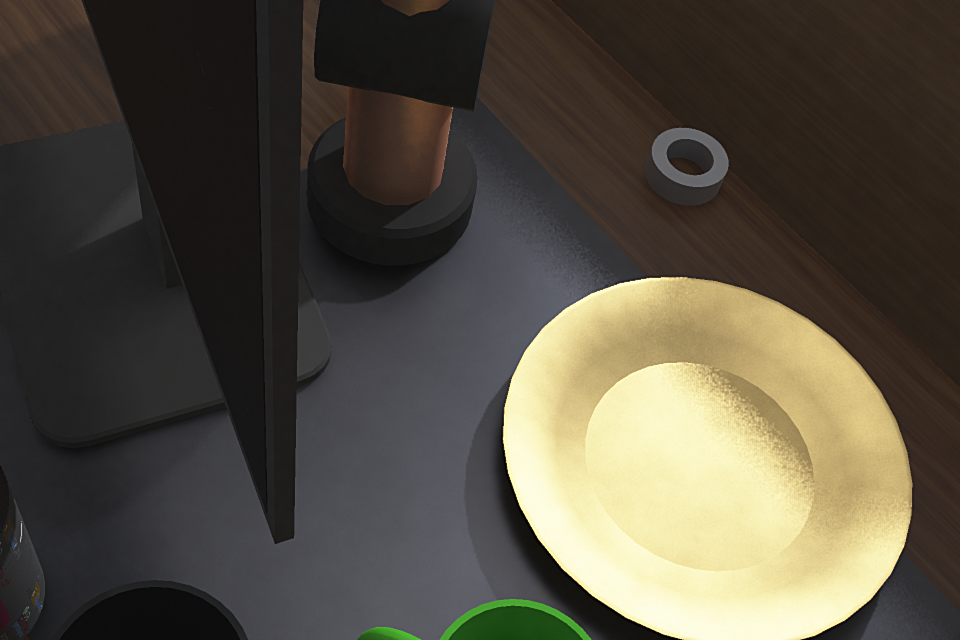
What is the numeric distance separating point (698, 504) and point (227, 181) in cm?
40.8

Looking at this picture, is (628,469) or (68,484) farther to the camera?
(628,469)

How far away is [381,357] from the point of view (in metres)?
0.74

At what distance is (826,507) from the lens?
71.0cm

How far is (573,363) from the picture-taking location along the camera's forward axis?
735 mm

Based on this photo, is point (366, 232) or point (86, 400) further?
point (366, 232)

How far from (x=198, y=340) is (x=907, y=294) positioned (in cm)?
65.7

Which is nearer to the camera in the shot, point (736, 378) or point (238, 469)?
point (238, 469)

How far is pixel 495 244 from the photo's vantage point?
795 mm

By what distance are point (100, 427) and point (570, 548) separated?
0.852 feet

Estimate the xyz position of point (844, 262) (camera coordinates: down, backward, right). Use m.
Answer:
(-0.052, -1.143, 0.331)

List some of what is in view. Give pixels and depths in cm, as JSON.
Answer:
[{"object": "plate", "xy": [707, 461], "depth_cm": 72.0}]

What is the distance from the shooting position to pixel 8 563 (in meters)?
0.56

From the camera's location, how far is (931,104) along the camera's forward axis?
3.225 feet

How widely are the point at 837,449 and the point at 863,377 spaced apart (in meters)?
0.05

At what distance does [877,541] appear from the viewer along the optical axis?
68.8 centimetres

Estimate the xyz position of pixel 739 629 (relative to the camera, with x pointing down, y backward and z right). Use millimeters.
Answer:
(159, -648, 134)

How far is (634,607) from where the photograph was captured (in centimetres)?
64.6
